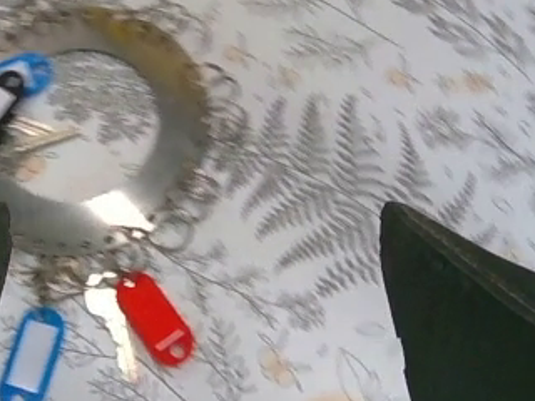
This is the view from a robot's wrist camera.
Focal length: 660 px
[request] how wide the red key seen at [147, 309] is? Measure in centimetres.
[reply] 2.0 cm.
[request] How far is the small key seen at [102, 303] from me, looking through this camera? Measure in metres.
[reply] 0.312 m.
